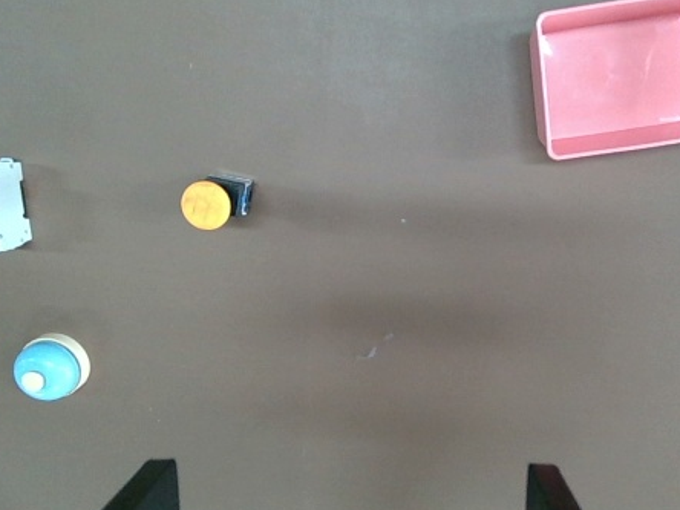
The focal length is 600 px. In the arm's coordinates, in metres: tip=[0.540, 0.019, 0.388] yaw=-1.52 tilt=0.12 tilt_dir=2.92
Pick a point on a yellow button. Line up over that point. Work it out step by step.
Yellow button: at (207, 207)
Going straight down, the gripper lands at: (394, 230)
Gap right in the image: about -0.144 m
Gap up in the image: about 0.032 m
Image right, in the arm's axes = (cos(yaw), sin(yaw)) = (cos(-1.52), sin(-1.52)) = (0.051, -0.999)
Image up, in the arm's axes = (-sin(yaw), cos(yaw)) = (0.999, 0.051)
Move = gap right * image right + gap up * image up = -0.144 * (0.051, -0.999) + 0.032 * (0.999, 0.051) = (0.025, 0.145) m
Target = tip + move = (0.540, 0.019) + (0.025, 0.145) = (0.565, 0.164) m
Distance to move = sqrt(0.025^2 + 0.145^2) = 0.147 m
Lined up to begin with (within 0.02 m)? 0.147 >= 0.02, so no
